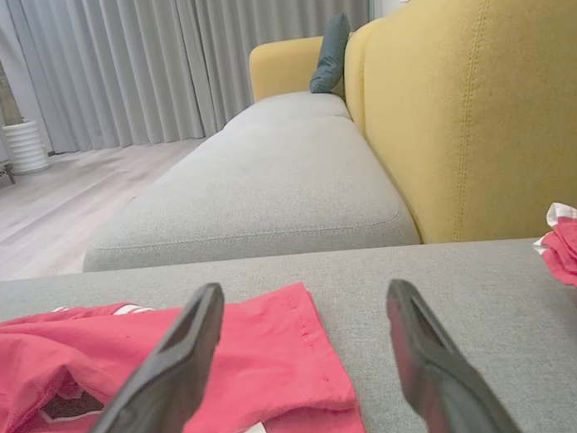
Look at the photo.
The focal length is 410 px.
the yellow backrest at column 516, row 79 distance from viewpoint	19 inches
depth reading for the point at column 317, row 421	8 inches
depth to the grey sofa seat at column 274, row 178	31 inches
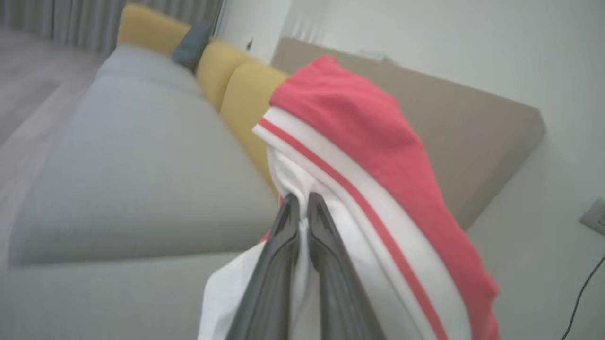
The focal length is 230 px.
the point at column 200, row 145 distance from viewpoint	31 inches
depth reading for the point at column 229, row 117	51 inches
depth to the point at column 466, row 55	37 inches
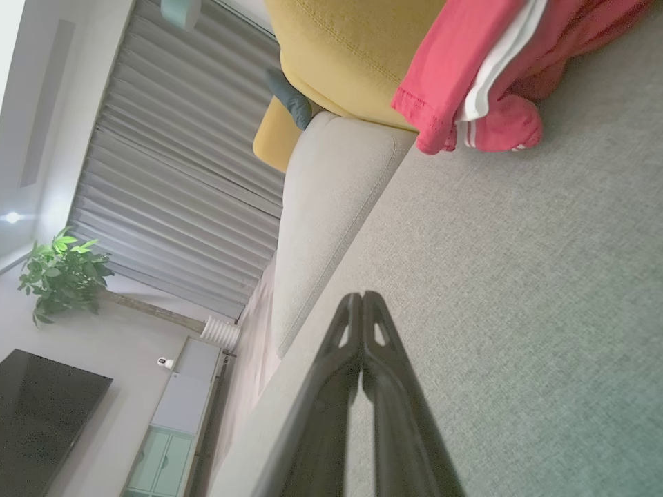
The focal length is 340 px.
the potted plant at column 64, row 275 distance from viewpoint	122 inches
depth reading for the point at column 217, row 47	135 inches
depth to the point at column 397, row 243	12 inches
